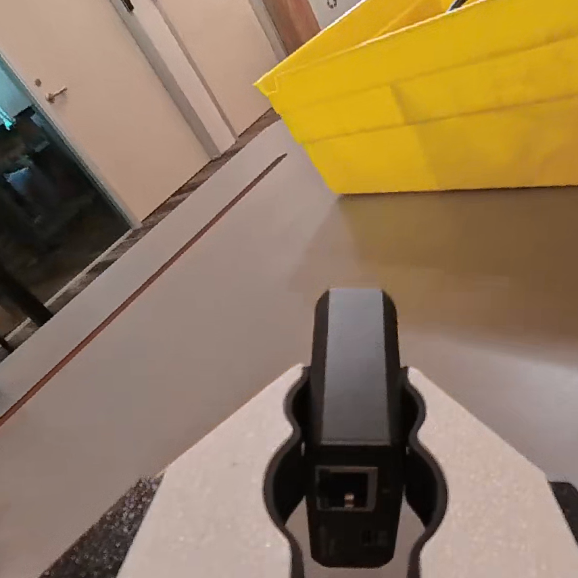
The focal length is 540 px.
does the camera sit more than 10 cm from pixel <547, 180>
yes
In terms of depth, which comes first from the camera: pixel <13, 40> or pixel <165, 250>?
Closer: pixel <165, 250>
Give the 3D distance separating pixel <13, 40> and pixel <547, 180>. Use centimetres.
Just about 437.3 cm.
